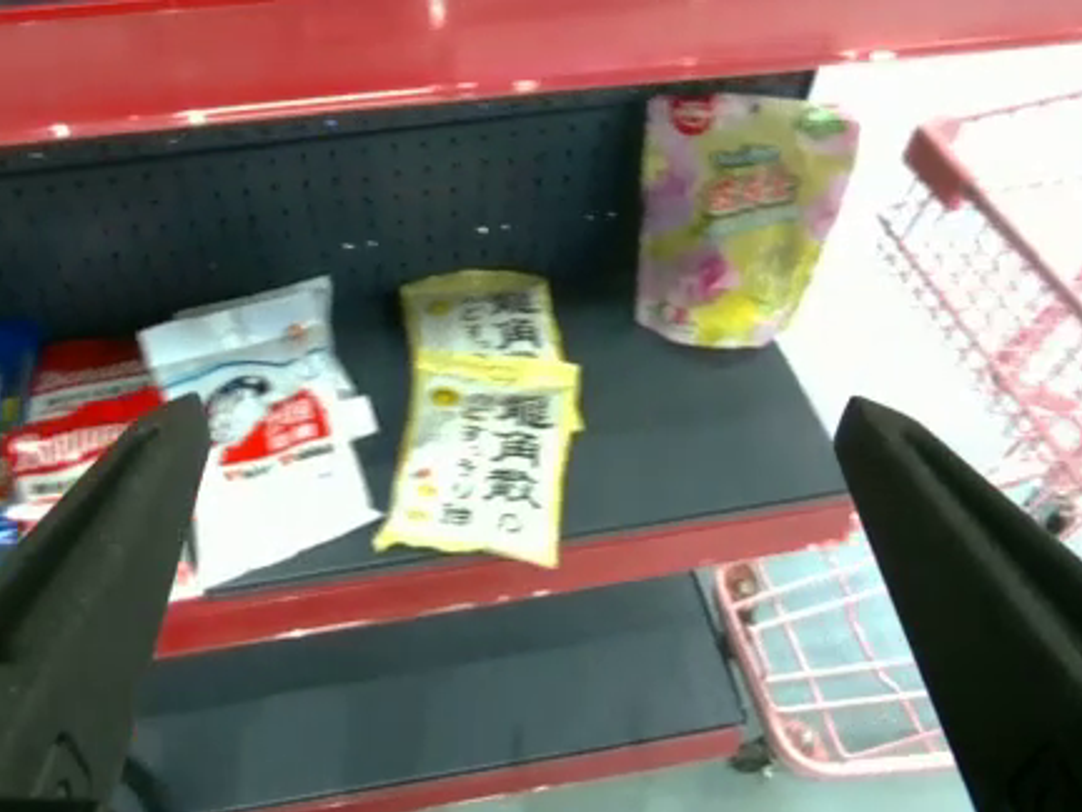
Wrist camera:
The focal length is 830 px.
- I'm curious how wide the pale green bag is.
a: 9.0 in
b: 6.0 in
- b
